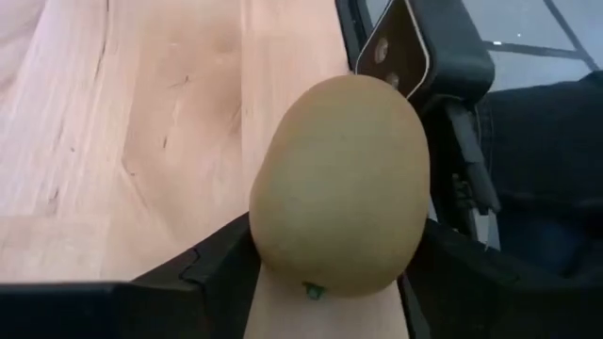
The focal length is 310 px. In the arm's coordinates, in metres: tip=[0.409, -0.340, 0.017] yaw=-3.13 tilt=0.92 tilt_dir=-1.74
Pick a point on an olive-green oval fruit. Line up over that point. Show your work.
Olive-green oval fruit: at (340, 201)
Going straight down, the gripper lands at: (332, 225)
Gap right in the image: about -0.009 m (as if seen from straight overhead; perspective puts the point's pixel right of the landing spot)
Gap up in the image: about -0.008 m (as if seen from straight overhead; perspective puts the point's pixel above the landing spot)
Image right, in the arm's axes = (cos(yaw), sin(yaw)) = (cos(-3.13), sin(-3.13)) = (-1.000, -0.012)
Image up, in the arm's axes = (-sin(yaw), cos(yaw)) = (0.012, -1.000)
Move = gap right * image right + gap up * image up = -0.009 * (-1.000, -0.012) + (-0.008) * (0.012, -1.000) = (0.009, 0.008) m
Goal = tip + move = (0.409, -0.340) + (0.009, 0.008) = (0.418, -0.332) m
Length of the move = sqrt(0.009^2 + 0.008^2) = 0.012 m
Lined up already (within 0.02 m)? 0.012 < 0.02, so yes
